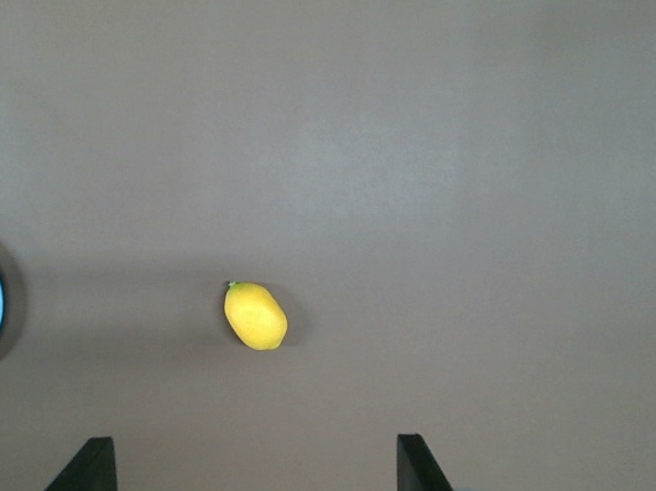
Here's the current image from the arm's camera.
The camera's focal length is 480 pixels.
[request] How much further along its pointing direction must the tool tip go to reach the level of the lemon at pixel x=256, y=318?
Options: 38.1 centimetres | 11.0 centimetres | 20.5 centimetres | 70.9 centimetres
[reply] 38.1 centimetres
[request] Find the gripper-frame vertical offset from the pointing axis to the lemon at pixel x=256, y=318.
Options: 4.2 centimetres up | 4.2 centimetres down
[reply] 4.2 centimetres down
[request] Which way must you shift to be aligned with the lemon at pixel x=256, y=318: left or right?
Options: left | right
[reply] left
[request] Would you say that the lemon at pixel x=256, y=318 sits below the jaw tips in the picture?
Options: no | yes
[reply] no
